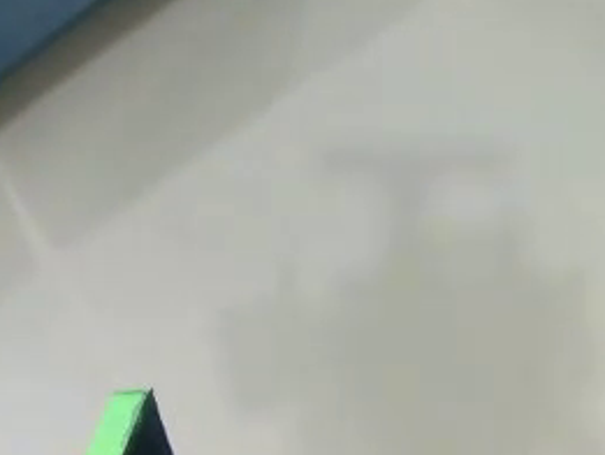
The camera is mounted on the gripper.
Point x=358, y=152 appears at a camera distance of 38.2 cm.
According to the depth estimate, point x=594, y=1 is 36.6 cm from the camera.
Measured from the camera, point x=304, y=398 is 38.7 cm away.
